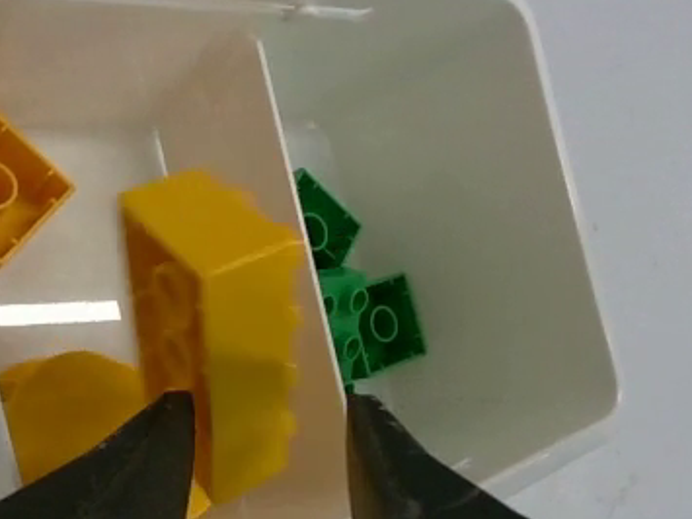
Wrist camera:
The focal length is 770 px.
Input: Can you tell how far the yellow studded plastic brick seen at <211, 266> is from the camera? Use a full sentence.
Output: Relative to the camera, the yellow studded plastic brick seen at <211, 266> sits at a depth of 0.135 meters.
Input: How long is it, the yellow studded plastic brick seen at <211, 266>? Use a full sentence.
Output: The real-world length of the yellow studded plastic brick seen at <211, 266> comes to approximately 0.067 meters.
